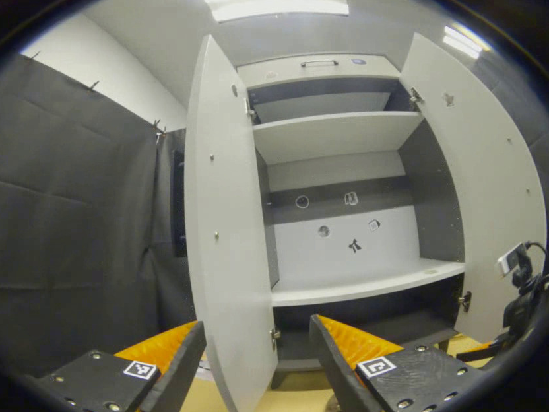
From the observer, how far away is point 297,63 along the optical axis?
1.854ft

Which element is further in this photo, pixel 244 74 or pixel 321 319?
pixel 244 74

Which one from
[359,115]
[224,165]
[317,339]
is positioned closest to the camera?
[317,339]

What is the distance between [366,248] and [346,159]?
1.113ft

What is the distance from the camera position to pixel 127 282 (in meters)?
0.682

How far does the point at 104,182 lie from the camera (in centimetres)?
77.9

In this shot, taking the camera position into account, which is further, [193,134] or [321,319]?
[193,134]

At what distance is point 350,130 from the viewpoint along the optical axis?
21.83 inches

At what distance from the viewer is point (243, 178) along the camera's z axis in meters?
0.367

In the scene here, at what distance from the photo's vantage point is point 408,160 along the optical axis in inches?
23.78

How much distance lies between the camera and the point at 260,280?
0.352 metres

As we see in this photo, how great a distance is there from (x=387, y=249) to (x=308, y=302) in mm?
381

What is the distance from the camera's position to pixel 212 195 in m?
0.228

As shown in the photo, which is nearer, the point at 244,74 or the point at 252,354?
the point at 252,354

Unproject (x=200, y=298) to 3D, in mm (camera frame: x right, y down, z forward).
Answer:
(-65, 95, 165)

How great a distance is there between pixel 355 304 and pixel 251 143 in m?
0.620

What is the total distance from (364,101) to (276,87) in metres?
0.327

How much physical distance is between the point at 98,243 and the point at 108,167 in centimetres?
44.8

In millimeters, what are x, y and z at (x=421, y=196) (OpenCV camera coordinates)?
(468, -40, 548)

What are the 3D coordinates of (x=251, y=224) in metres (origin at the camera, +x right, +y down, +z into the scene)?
(-0.040, 0.035, 0.359)

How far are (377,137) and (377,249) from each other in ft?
1.320

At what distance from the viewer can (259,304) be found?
32.1 cm

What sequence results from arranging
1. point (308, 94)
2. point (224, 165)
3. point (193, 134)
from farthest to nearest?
1. point (308, 94)
2. point (224, 165)
3. point (193, 134)
